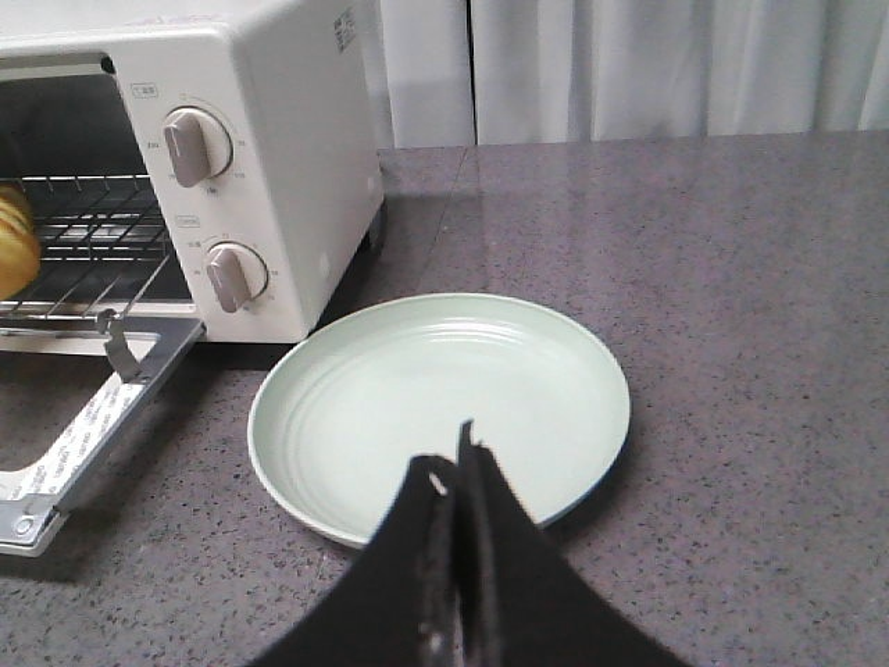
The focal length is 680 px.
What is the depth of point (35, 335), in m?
0.419
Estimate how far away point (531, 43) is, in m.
0.668
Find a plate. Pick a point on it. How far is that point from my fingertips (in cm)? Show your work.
Where the fingertips would meet: at (457, 505), depth ≈ 11.7 cm
Plate: at (378, 389), depth ≈ 40.0 cm
Ahead = object depth − fingertip depth = 40.0 − 11.7 = 28.3 cm
Right of the fingertips ≈ -3.9 cm
Down from the fingertips ≈ 1.0 cm
Straight-line distance = √(ahead² + right² + down²) = √(28.3² + (-3.9)² + 1.0²) = 28.6 cm
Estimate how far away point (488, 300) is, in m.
0.431
